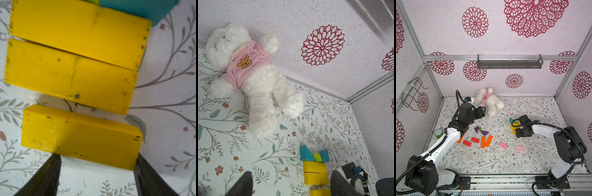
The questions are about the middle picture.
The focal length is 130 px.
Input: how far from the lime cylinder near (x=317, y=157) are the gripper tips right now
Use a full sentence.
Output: The distance separating the lime cylinder near (x=317, y=157) from the fingertips is 34.2 centimeters.
